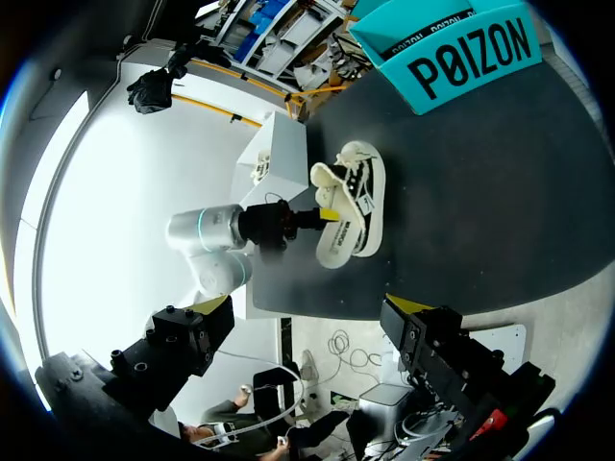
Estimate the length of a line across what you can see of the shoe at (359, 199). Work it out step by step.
Real size ≈ 13.5 cm
Edge pixels: (316, 199), (383, 199)
Size in pixels = 383 − 316 = 67 px
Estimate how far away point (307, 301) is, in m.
0.52
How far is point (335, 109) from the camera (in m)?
0.58
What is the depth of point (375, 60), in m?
0.26
